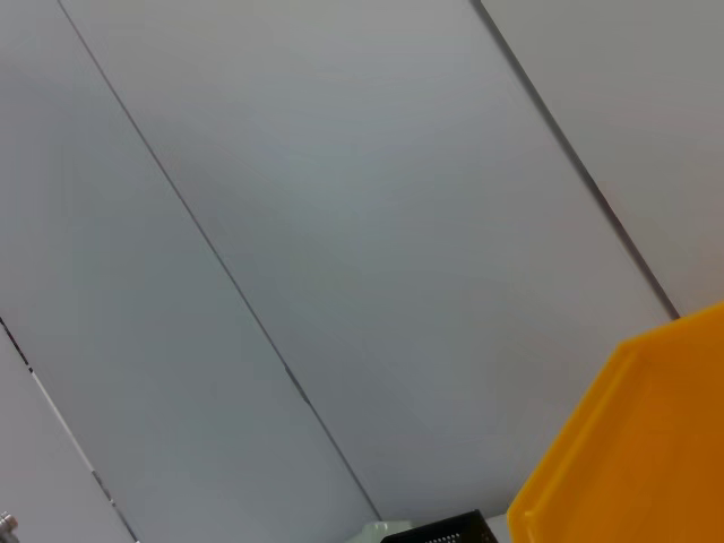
Operator: How far away from the viewer does the spot at x=451, y=201 sit? Reply in plain English.
Robot: The spot at x=451, y=201 sits about 55 cm away.
Operator: Depth reading at the spot at x=226, y=32? Reply in plain English.
Robot: Approximately 62 cm.
Operator: Give me the difference in range between the spot at x=424, y=403 and the spot at x=627, y=43, the first being farther. Reply in plain English.
Robot: Just about 20 cm.
